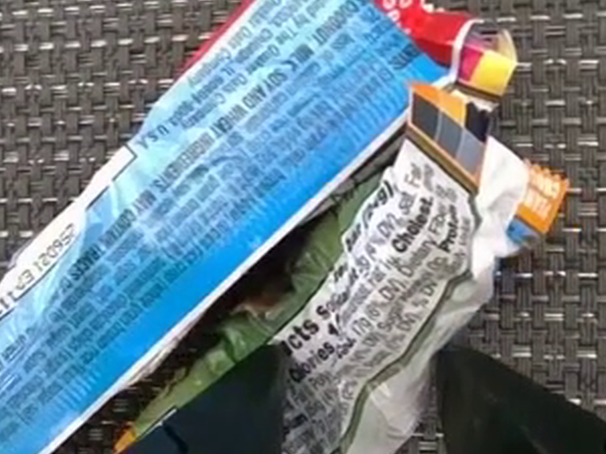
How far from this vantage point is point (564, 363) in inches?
4.32

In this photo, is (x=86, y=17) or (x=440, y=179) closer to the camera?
(x=440, y=179)

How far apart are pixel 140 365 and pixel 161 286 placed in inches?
0.54

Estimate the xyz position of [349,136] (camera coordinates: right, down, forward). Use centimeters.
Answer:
(0.7, -1.4, 10.6)

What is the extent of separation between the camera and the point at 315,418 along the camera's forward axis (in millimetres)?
103

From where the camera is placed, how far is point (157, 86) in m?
0.119

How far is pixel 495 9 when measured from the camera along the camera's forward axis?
0.113 meters

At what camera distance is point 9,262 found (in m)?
0.122

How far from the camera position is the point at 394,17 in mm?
107

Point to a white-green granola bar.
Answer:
[406,305]

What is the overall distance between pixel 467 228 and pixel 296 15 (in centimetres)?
4.4

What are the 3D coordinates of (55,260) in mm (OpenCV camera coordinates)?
(-43, 6, 112)

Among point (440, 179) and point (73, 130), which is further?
point (73, 130)

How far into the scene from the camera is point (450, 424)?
0.096 m

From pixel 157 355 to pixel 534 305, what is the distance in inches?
2.50

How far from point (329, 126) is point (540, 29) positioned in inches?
1.54

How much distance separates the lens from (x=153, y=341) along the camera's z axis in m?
0.108

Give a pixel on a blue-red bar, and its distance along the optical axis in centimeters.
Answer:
[173, 205], 10.9 centimeters
